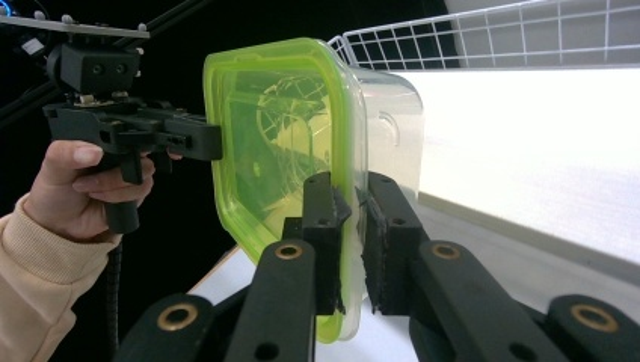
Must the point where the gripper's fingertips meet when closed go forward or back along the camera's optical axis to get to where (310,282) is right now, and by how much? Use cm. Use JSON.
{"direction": "back", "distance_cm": 5.1}

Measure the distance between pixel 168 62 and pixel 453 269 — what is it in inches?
47.54

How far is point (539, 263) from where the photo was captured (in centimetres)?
33.5

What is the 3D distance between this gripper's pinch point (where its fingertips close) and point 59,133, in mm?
229

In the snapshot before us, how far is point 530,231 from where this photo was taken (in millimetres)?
364

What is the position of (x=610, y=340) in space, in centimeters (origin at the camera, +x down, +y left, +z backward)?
(2.3, -4.3, -4.8)

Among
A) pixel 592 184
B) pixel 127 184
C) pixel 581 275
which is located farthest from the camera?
pixel 592 184

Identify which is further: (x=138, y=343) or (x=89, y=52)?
(x=89, y=52)

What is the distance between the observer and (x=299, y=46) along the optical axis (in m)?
0.12

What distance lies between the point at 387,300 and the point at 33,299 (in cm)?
36.7

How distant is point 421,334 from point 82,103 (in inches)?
10.53

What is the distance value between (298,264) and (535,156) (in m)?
0.47

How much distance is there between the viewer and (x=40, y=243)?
290mm

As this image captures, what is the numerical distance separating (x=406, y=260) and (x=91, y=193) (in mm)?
275

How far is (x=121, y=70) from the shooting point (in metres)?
0.26

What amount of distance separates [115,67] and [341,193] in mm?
238

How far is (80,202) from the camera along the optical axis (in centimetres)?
27.2

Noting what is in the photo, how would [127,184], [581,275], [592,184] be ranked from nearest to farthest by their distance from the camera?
1. [127,184]
2. [581,275]
3. [592,184]

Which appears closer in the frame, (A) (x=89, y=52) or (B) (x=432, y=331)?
(B) (x=432, y=331)

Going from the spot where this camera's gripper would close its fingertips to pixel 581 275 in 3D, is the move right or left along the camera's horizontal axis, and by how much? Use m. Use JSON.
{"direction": "right", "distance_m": 0.242}

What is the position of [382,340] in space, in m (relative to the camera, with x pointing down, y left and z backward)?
(0.176, -0.071, -0.362)

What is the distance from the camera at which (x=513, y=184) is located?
420 millimetres

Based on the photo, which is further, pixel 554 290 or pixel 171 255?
pixel 171 255

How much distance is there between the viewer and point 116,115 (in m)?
0.24

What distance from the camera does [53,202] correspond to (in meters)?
0.27

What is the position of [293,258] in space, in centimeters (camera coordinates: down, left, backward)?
(1.6, 0.5, -6.8)

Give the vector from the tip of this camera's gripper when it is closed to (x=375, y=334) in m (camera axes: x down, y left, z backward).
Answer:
(0.165, -0.055, -0.259)
